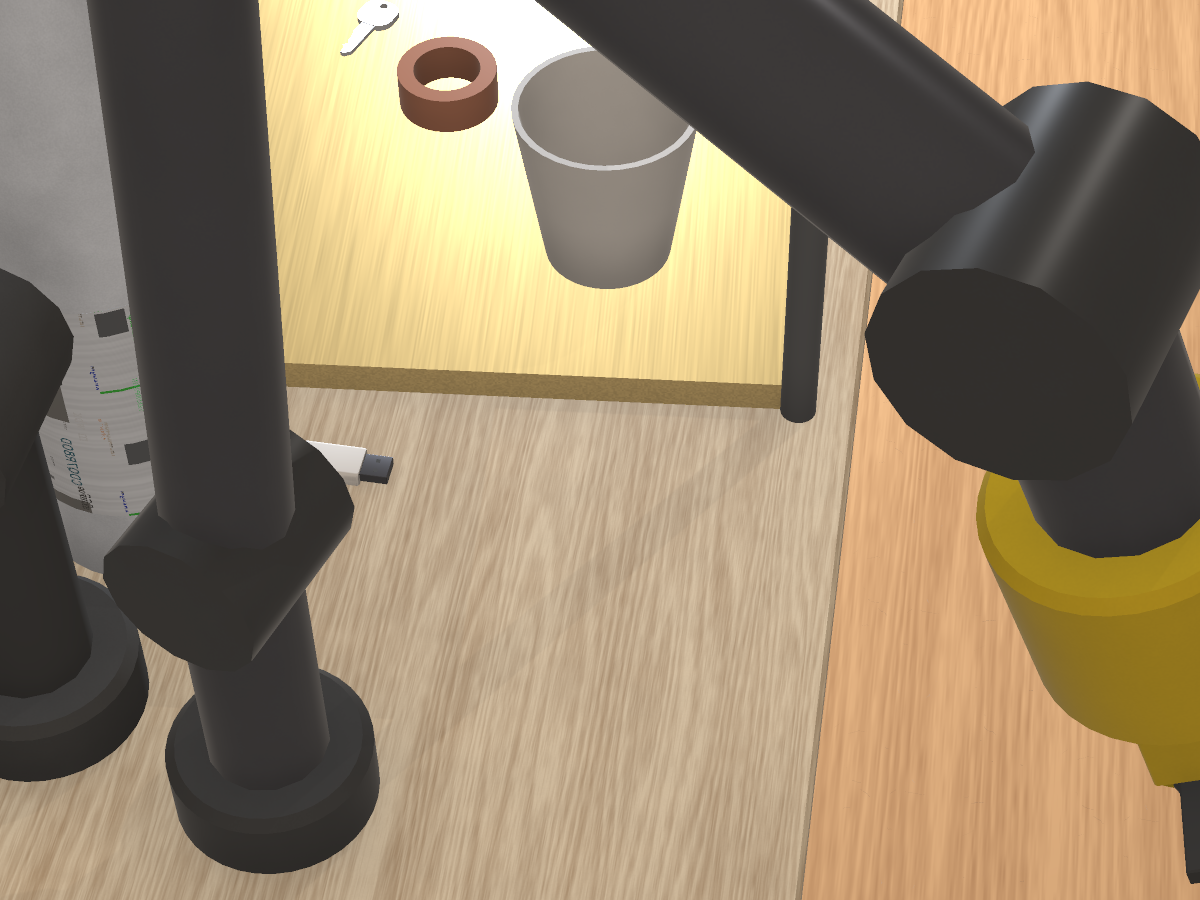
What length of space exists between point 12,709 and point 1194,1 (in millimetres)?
1827

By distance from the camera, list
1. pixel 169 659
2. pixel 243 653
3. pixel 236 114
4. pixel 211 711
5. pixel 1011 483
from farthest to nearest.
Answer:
pixel 169 659
pixel 211 711
pixel 243 653
pixel 236 114
pixel 1011 483

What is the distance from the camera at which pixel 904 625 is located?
6.581ft

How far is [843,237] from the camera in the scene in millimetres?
554

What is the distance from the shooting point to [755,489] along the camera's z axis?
1.080m

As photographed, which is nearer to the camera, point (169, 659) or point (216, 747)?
point (216, 747)

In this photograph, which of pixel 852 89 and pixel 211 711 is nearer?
pixel 852 89

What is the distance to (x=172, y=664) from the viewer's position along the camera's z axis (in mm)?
1023

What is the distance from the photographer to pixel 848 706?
76.96 inches

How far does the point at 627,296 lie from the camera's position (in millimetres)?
1136

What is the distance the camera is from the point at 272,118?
1220 mm

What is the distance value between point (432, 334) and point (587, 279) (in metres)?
0.074

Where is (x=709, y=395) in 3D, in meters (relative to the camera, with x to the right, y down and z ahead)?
(0.047, -0.024, 1.107)

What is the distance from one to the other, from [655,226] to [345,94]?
0.202 metres

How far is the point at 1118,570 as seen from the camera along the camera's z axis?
588mm

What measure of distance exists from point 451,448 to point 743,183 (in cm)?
19.9

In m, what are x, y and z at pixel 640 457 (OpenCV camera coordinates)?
(0.017, 0.003, 1.093)
